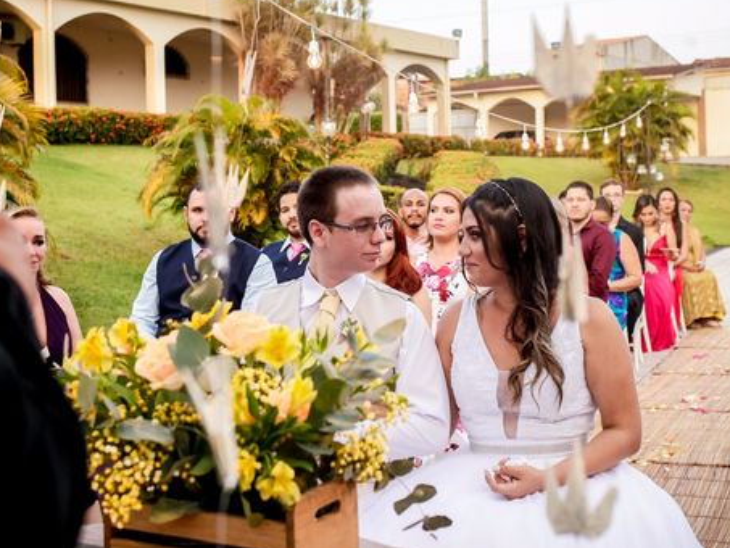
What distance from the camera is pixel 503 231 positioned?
118 inches

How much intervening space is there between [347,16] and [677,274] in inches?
495

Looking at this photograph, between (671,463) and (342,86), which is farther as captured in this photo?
(342,86)

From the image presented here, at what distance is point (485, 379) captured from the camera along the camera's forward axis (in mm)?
2949

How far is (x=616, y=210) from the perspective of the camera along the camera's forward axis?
9.61 meters

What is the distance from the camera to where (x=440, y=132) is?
105ft

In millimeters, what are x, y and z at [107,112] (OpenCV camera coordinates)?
(-5796, -3640, 20712)

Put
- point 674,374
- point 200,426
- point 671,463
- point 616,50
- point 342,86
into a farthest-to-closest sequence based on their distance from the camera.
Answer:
point 616,50, point 342,86, point 674,374, point 671,463, point 200,426

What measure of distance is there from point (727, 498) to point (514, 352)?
3.25 metres

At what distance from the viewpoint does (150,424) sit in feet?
5.65

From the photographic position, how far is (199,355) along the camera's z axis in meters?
1.58

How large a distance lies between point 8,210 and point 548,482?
16.6 feet

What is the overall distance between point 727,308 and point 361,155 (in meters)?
7.34

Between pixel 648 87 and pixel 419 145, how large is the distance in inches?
244

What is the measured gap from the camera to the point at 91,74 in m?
23.6

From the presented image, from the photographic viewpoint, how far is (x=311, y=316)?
3.33m

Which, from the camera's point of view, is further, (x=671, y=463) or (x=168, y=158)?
(x=168, y=158)

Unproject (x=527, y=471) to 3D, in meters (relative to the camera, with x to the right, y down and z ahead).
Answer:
(0.46, 0.56, 2.65)

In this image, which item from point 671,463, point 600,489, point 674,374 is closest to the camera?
point 600,489

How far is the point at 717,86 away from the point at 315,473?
130ft

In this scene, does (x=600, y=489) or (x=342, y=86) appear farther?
(x=342, y=86)

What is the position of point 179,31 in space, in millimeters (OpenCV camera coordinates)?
(-4493, -5878, 22271)

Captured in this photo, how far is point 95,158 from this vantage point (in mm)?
18969
